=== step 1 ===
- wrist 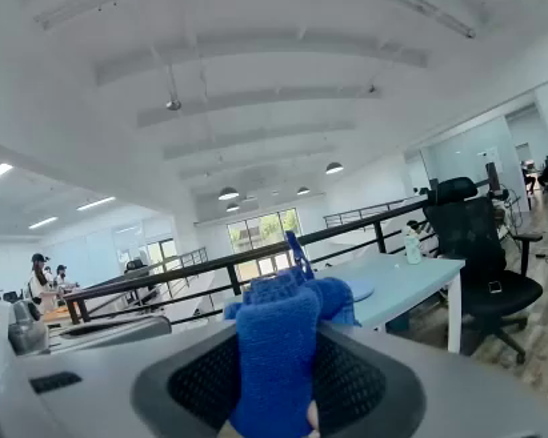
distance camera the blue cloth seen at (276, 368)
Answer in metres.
0.08
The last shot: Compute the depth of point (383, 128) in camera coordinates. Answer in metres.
4.73
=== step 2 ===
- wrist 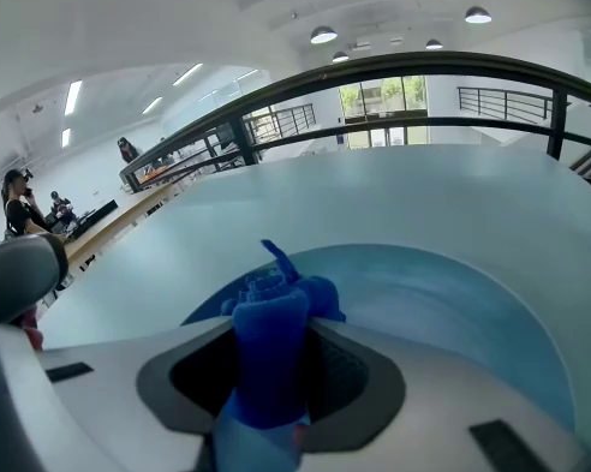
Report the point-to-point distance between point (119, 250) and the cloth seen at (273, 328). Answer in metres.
0.48
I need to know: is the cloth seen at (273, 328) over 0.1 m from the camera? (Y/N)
N.
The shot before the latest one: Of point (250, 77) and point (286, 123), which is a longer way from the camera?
point (286, 123)
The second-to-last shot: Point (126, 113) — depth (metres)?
2.86
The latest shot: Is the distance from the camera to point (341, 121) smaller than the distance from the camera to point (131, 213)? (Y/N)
N.
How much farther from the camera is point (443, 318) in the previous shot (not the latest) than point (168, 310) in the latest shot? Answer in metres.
1.20
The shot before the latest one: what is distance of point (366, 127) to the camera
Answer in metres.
5.38
